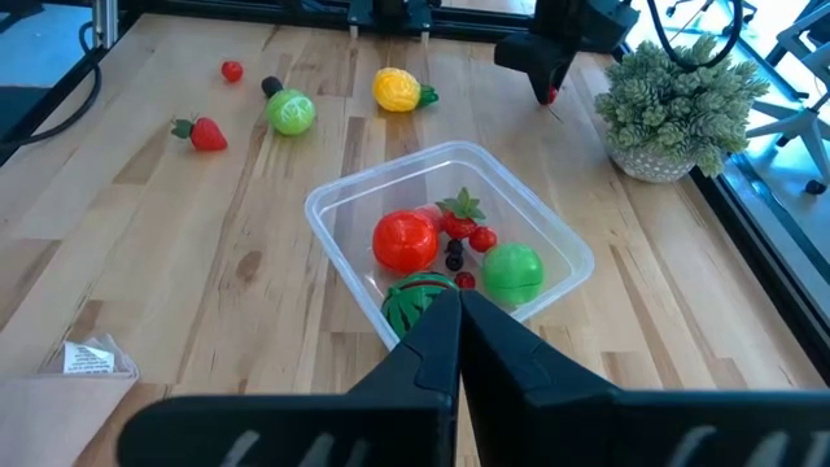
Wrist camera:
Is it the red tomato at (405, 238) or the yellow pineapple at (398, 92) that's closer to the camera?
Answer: the red tomato
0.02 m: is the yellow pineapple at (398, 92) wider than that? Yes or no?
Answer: yes
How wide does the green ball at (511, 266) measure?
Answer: about 4.5 cm
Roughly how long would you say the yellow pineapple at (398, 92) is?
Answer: about 6.8 cm
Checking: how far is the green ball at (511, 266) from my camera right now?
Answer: about 30.5 cm
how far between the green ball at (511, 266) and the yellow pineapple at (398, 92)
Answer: about 28.9 cm
